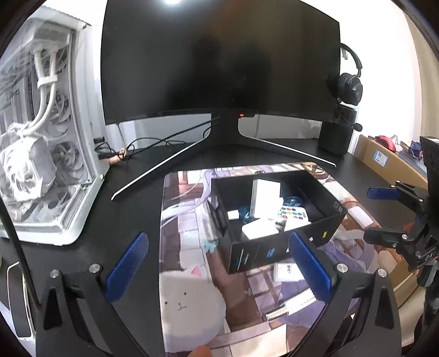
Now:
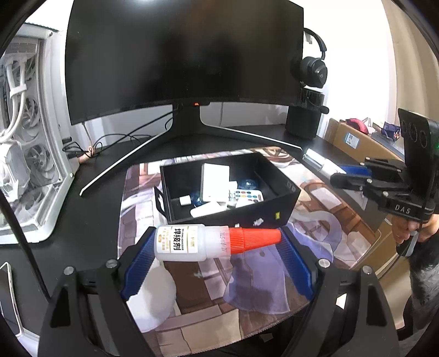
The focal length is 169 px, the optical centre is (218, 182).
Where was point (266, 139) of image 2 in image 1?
[303, 154]
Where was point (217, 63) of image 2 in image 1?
[263, 74]
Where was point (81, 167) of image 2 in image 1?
[111, 169]
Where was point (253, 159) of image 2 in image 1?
[300, 177]
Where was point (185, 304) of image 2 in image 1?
[234, 322]
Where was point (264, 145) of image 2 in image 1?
[300, 160]
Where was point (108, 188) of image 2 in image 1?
[144, 195]
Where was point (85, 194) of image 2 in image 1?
[117, 198]
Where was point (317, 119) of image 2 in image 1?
[349, 135]
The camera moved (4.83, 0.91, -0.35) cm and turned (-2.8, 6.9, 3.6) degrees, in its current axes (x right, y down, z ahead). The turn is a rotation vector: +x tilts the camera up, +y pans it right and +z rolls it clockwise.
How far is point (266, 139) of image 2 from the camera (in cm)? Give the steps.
In image 1: (303, 154)
Lens distortion: too large to triangulate
Depth ≈ 50.3 cm
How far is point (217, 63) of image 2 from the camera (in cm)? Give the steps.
In image 1: (263, 74)
Lens distortion: too large to triangulate
Depth ≈ 30.6 cm
